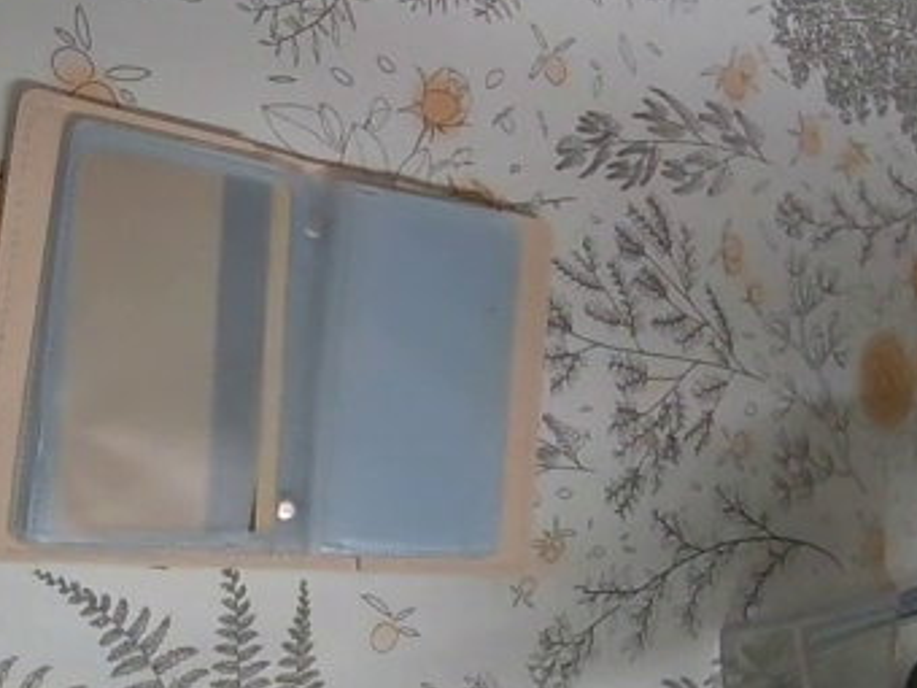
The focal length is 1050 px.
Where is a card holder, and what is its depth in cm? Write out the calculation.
Pixel: (262, 354)
Edge pixels: (239, 558), (291, 157)
Span in pixels = √((291 - 239)² + (558 - 157)²) = 404 px
Physical span ≈ 10.0 cm
Depth = focal length · physical span / span in pixels = 1050 · 10.0 / 404 = 26.0 cm
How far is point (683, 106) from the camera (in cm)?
36.3
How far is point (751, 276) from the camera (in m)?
0.38
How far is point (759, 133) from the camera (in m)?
0.39
